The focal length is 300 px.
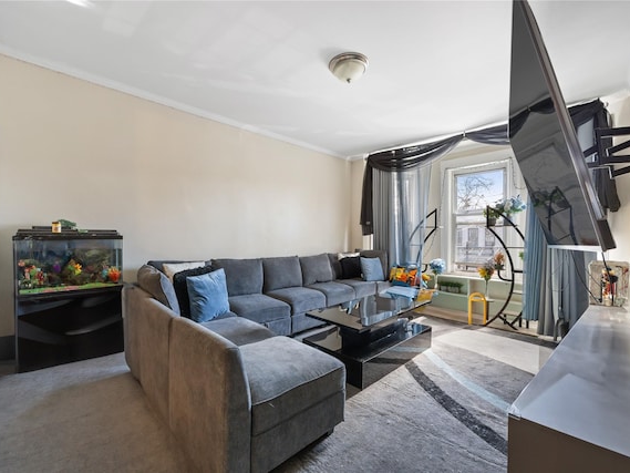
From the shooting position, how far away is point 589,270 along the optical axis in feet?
7.64

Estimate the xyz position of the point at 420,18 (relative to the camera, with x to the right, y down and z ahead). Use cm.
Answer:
(68, -142, 194)

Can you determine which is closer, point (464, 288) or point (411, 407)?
point (411, 407)

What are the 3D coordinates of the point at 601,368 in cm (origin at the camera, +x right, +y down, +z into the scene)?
(105, 48, 111)

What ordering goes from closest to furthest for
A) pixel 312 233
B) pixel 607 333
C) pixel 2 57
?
pixel 607 333 < pixel 2 57 < pixel 312 233

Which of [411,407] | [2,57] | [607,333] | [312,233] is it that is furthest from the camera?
[312,233]

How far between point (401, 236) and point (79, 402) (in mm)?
4134

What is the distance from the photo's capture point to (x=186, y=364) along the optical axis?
54.6 inches

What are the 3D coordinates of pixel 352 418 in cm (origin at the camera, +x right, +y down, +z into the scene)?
(23, 113, 185)

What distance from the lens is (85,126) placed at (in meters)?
2.74

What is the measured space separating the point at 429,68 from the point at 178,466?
319 centimetres

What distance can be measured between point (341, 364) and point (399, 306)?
139cm

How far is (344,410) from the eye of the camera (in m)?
1.88

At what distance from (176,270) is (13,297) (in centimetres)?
122

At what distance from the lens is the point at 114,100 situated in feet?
9.45

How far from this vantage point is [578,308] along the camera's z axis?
124 inches

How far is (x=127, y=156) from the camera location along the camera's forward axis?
2.97m

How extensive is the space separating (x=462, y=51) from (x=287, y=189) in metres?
2.78

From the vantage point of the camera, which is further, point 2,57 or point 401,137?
point 401,137

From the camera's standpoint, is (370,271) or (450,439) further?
(370,271)

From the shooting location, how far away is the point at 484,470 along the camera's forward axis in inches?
57.4

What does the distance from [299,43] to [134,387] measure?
2799mm

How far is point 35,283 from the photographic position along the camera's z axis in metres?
2.33
